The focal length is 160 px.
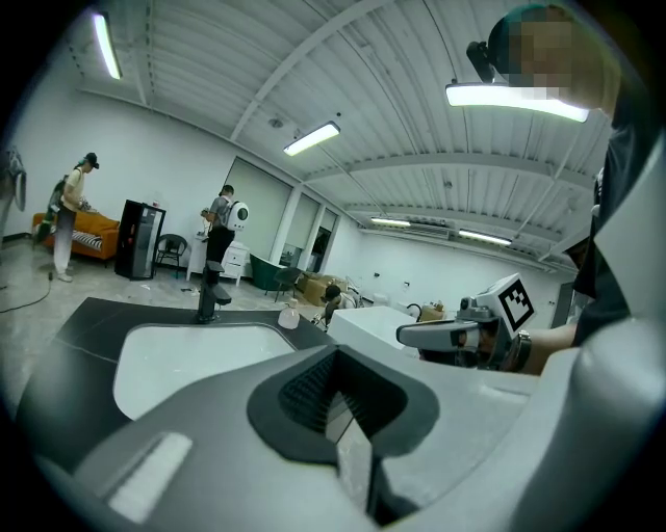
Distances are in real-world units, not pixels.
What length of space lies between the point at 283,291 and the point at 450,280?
420.1cm

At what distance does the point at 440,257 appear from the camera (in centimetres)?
380.4

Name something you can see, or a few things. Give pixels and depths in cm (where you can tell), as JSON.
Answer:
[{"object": "faucet", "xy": [212, 292], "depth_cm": 34.9}, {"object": "basin", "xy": [177, 358]}, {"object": "bottle", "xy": [289, 316], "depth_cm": 54.6}]

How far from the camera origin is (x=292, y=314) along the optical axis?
55.4 cm

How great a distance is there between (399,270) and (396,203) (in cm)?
191.5

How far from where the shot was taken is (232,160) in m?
2.48

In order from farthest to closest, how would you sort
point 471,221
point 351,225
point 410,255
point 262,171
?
point 351,225
point 410,255
point 262,171
point 471,221

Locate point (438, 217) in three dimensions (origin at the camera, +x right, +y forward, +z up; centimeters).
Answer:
(227.5, 299.1, 107.5)

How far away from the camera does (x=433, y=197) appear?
2.72 metres

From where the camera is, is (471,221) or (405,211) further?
(405,211)

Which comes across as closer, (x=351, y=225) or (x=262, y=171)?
(x=262, y=171)

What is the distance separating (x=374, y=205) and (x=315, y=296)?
111.84 inches

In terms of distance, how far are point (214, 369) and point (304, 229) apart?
433.5 cm

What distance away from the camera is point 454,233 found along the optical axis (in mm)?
3588

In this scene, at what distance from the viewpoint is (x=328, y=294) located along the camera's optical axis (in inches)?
81.57

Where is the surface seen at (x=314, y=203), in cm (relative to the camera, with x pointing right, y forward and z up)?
(-57.1, 437.7, 186.1)

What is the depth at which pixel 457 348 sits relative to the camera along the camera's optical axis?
0.16m

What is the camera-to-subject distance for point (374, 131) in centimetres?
169.2
